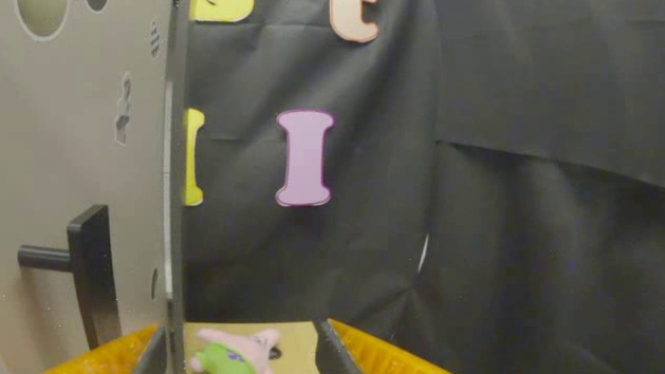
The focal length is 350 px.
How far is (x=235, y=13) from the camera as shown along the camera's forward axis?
88.2cm

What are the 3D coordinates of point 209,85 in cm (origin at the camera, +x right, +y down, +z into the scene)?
(-33.1, -34.0, 90.4)

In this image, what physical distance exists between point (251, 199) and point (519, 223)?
2.473 feet

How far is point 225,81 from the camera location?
91.7cm

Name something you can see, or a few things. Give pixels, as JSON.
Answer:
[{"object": "grey shoe cabinet door", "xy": [39, 160]}, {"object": "black lever handle", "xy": [82, 275]}]

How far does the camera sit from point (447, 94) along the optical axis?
3.328 feet

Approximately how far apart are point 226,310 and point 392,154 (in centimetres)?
79.8

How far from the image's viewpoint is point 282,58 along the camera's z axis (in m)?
0.94

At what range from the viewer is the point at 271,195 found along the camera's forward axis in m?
1.01

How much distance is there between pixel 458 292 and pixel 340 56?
2.836 ft

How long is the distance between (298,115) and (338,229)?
422 millimetres

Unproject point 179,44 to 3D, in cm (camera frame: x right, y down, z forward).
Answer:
(-18.5, -21.9, 38.6)

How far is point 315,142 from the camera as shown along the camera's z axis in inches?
39.81

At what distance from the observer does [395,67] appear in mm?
1041

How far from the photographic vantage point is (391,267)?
116.9cm
